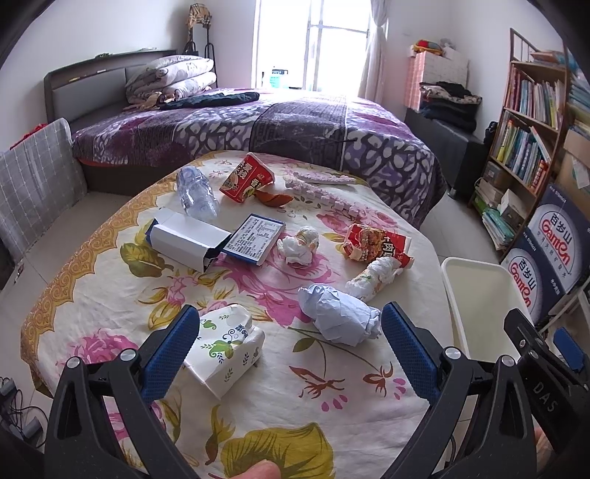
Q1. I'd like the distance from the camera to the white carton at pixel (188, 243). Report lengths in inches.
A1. 10.9 inches

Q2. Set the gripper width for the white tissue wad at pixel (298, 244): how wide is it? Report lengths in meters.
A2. 0.053 meters

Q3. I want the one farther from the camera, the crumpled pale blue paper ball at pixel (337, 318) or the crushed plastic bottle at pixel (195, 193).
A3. the crushed plastic bottle

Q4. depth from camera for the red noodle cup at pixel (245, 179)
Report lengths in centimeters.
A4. 39.3 centimeters

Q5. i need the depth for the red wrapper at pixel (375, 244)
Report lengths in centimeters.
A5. 29.3 centimeters

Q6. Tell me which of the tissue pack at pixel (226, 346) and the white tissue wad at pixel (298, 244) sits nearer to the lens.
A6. the tissue pack

